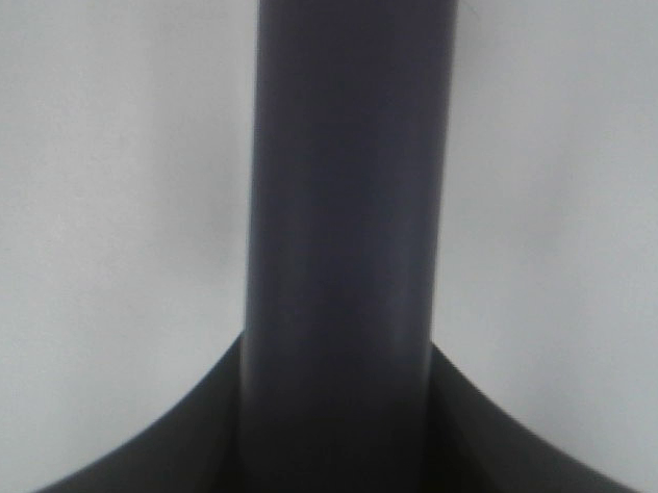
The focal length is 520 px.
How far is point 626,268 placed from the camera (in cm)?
25.8

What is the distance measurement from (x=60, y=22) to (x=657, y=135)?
25.1 centimetres

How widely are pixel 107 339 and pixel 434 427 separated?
173mm

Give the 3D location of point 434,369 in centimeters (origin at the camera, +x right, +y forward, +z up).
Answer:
(1.9, 9.7, -2.3)

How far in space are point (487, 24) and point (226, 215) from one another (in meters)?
0.131

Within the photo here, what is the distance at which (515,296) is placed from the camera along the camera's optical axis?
250 mm

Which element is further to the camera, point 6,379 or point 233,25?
point 6,379

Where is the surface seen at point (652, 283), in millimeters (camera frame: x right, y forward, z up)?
(161, 263, -18)

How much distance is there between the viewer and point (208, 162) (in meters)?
0.204

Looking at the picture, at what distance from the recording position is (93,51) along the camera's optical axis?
18.5 centimetres

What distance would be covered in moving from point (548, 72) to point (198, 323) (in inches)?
7.18

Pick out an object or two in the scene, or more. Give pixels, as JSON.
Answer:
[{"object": "brush handle", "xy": [345, 238]}]

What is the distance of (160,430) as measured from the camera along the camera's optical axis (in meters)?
0.077

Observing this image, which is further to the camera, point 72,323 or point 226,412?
point 72,323

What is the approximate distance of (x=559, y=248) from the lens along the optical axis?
9.71 inches

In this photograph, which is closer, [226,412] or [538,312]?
[226,412]

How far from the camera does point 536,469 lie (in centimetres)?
6.7

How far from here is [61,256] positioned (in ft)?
0.670
